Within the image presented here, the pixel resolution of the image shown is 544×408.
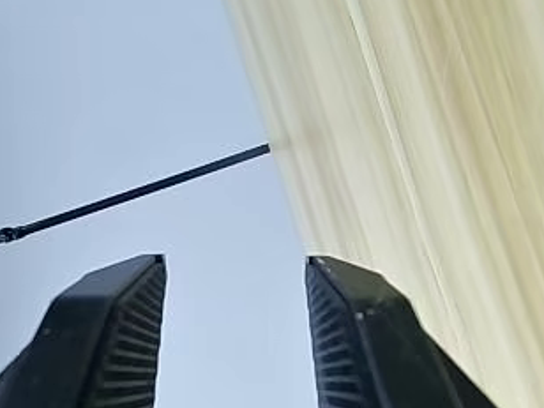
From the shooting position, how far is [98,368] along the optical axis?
0.06 metres

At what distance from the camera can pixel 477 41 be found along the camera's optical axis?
198mm

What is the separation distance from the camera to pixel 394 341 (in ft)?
0.21

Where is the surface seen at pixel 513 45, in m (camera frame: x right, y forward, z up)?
(0.076, 0.178, 0.050)

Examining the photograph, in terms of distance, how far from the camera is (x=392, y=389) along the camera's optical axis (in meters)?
0.06

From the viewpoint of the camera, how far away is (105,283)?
7.4 centimetres

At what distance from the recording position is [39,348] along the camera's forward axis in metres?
0.06

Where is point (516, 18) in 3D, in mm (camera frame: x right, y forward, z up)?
(75, 174, 57)

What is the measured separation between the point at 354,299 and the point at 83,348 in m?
0.04

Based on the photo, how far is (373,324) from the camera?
0.217ft

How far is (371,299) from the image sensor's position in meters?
0.07

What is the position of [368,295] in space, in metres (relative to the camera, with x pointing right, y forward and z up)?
(0.013, 0.071, -0.012)

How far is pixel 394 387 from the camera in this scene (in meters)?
0.06
